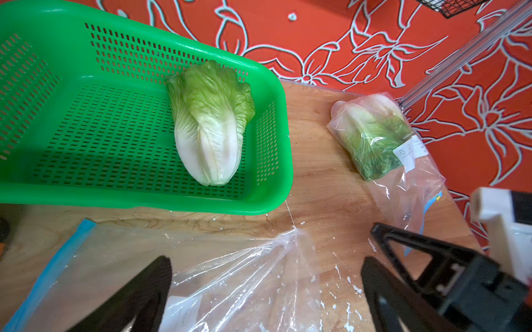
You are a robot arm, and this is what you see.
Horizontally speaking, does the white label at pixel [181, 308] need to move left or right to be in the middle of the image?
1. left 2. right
2
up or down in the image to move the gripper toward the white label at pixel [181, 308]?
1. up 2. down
2
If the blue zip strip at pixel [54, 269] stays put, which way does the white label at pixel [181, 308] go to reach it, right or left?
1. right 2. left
2
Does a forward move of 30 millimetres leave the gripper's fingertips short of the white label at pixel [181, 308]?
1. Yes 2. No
1
